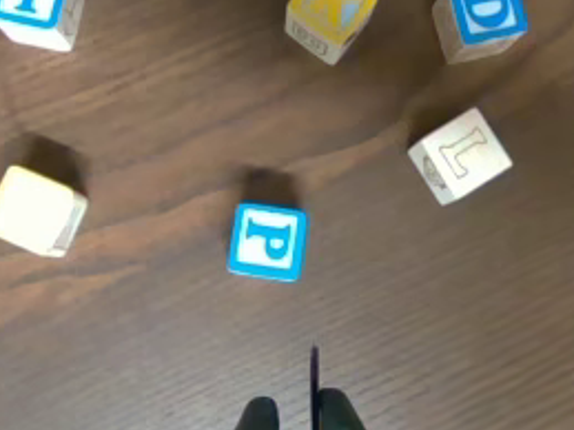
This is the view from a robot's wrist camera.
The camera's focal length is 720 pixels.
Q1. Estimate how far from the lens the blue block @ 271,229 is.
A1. approx. 307 mm

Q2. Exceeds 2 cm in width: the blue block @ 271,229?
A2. yes

